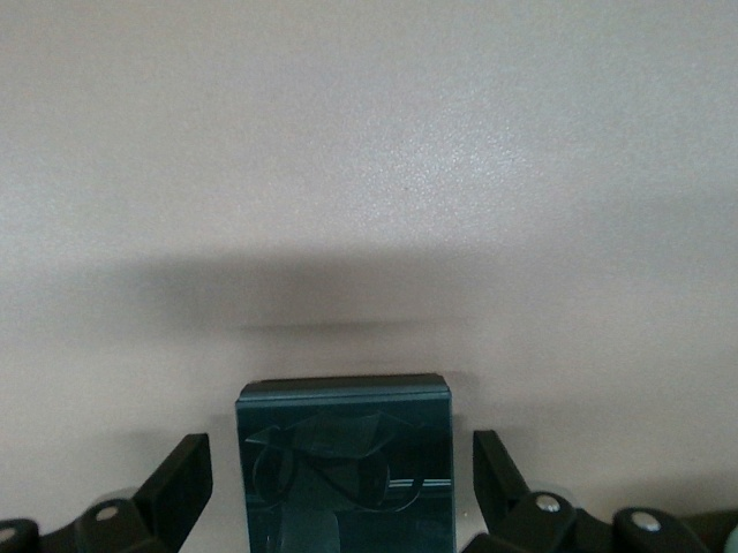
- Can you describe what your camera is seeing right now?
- A dark, glossy, squarish object sits between my two black gripper fingers, in front of a plain pale surface with soft shadows.
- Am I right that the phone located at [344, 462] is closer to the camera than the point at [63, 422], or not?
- Yep
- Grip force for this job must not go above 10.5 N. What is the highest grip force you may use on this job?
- 10.5 N
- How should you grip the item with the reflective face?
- Gently by its sides, avoiding scratches.
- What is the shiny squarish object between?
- It is between my two black gripper fingers.
